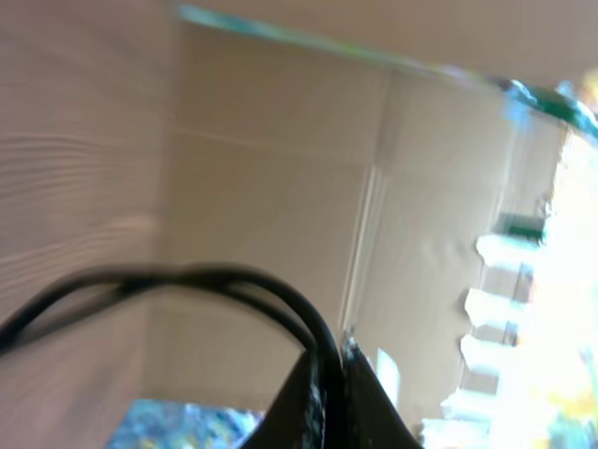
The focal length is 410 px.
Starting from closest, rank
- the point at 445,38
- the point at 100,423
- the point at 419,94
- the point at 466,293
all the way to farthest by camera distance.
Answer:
the point at 445,38
the point at 100,423
the point at 419,94
the point at 466,293

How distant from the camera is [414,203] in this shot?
0.882m

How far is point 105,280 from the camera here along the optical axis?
2.178 feet

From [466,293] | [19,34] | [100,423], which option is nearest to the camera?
[19,34]

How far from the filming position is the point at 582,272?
2.978ft

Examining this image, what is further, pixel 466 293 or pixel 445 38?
pixel 466 293

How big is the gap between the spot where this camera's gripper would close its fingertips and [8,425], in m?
0.530

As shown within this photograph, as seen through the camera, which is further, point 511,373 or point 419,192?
point 511,373

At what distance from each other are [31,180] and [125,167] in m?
0.232

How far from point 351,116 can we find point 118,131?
0.448 metres

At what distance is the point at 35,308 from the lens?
0.488 m

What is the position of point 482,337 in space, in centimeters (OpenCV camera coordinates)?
(44.4, 27.3, 93.6)

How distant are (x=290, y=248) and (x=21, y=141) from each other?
0.557m

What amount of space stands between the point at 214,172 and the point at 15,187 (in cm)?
46.7

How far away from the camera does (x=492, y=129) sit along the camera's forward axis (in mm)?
853

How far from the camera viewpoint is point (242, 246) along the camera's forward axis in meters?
0.900

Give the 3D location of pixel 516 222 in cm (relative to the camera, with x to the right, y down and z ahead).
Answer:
(50.3, -0.5, 88.9)

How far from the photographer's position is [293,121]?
0.854 m

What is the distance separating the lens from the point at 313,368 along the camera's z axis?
0.079 m

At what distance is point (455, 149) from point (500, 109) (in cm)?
13.1

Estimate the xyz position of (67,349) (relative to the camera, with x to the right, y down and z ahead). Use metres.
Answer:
(-0.310, 0.169, 0.576)

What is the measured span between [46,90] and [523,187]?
2.911 feet

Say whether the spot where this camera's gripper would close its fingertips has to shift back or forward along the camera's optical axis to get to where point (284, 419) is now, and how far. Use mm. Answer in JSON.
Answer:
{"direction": "back", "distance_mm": 33}

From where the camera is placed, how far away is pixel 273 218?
0.888m

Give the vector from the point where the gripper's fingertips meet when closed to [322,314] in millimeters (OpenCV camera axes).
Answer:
(46, 172, 830)

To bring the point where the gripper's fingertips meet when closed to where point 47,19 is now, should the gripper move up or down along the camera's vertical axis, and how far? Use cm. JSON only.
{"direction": "up", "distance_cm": 24.3}

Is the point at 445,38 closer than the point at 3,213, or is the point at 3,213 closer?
the point at 3,213
